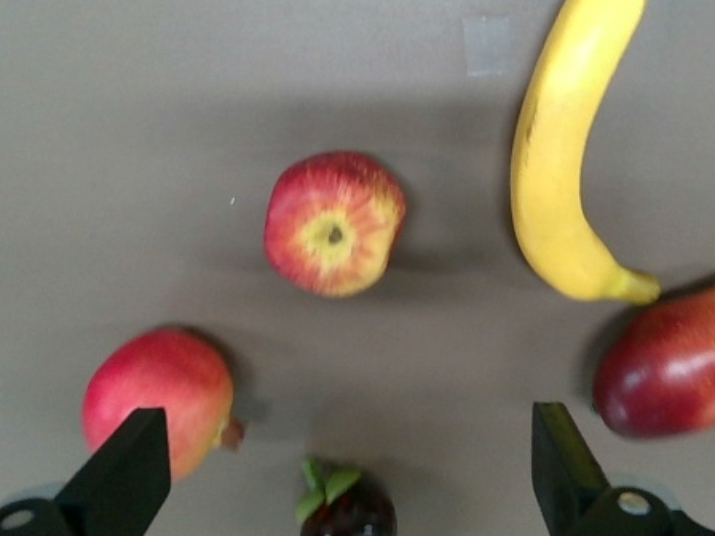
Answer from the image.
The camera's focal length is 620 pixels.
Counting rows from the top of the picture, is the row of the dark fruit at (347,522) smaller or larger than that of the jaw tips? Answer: larger
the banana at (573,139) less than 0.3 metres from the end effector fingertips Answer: yes
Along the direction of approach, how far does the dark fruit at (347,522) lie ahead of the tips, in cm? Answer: approximately 17.4 centimetres
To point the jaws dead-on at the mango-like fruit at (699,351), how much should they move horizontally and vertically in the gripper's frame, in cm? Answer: right by 16.5 centimetres, down by 3.5 centimetres
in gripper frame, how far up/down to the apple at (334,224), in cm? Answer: up by 3.3 centimetres
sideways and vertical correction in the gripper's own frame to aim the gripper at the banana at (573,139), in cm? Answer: right by 9.9 centimetres, up by 7.2 centimetres
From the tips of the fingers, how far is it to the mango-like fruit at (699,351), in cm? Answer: approximately 22.3 centimetres
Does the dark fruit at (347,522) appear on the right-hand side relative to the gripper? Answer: no
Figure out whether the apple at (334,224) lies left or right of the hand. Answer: left
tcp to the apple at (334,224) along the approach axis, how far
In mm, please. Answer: approximately 128 millimetres
